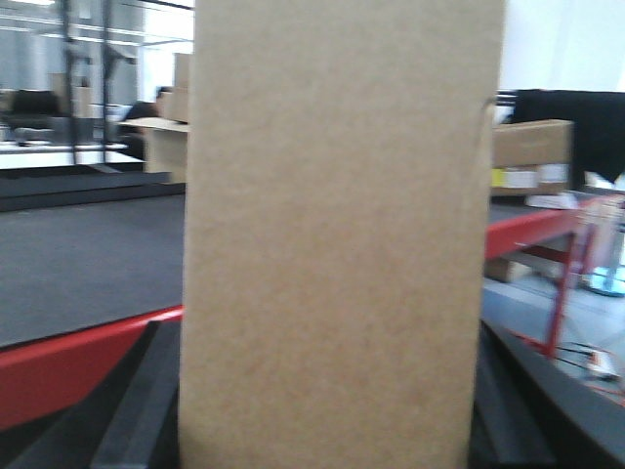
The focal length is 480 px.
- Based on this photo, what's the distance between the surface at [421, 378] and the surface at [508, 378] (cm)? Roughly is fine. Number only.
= 2
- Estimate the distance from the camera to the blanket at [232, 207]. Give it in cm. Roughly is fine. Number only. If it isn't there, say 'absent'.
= absent
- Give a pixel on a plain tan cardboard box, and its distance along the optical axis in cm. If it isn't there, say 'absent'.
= [337, 235], 7 cm
